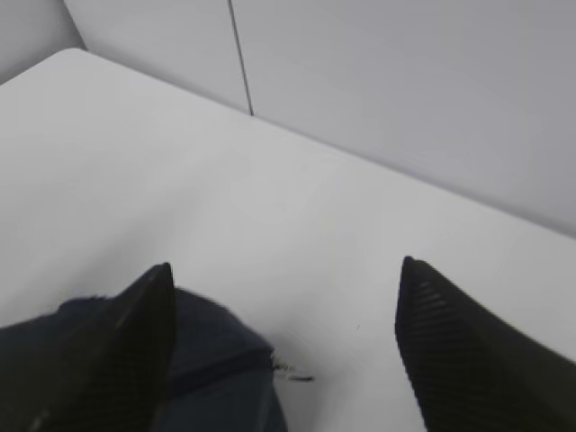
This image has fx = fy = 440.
The spot at (413, 79) lies at roughly 421 mm from the camera.
Of the spot at (211, 177) and the spot at (527, 83), nearest the camera position is the spot at (527, 83).
The spot at (288, 252) has a depth from the camera of 442 mm.
In camera coordinates, the spot at (122, 36) has a depth of 670 mm.
As far as I can tell, the spot at (7, 260) is 477 mm from the camera.
